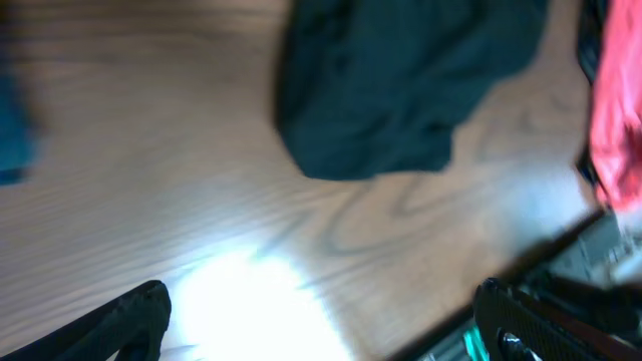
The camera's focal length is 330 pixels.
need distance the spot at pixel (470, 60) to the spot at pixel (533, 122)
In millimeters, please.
Roughly 149 mm
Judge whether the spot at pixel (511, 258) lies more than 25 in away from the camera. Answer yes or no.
No
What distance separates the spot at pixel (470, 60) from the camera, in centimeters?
Roughly 39.5 cm
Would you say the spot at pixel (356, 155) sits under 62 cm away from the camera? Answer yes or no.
Yes
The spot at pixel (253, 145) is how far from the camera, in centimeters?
Roughly 30.9 cm
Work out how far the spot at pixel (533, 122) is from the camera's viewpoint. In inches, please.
Roughly 18.1 in
